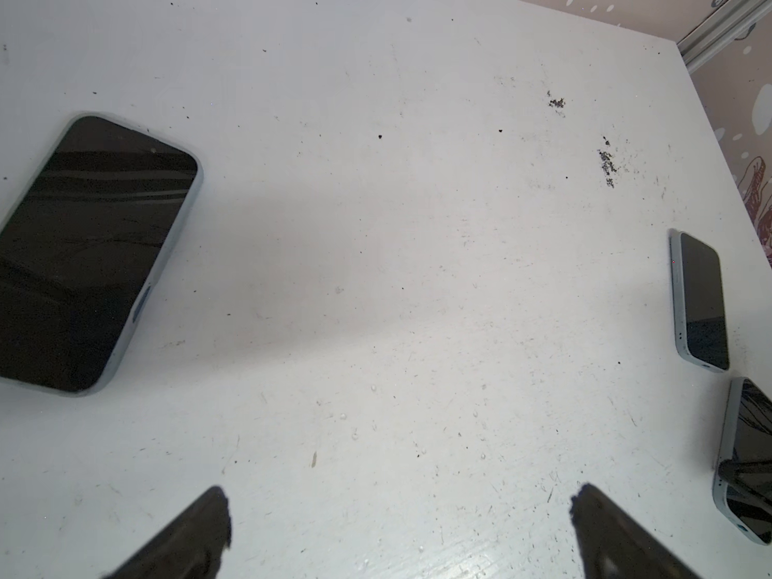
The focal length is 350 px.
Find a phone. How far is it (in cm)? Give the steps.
Location: (37, 322)
Opposite edges: (10, 379), (128, 128)
Apparent size = sqrt((128 - 10)**2 + (379 - 128)**2) = 277 px
Real size ~ 14.5 cm
Depth = focal length * real size / apparent size = 350 * 14.5 / 277 = 18.3 cm
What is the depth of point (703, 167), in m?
0.51
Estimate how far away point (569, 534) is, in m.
0.28
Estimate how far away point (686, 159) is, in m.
0.49
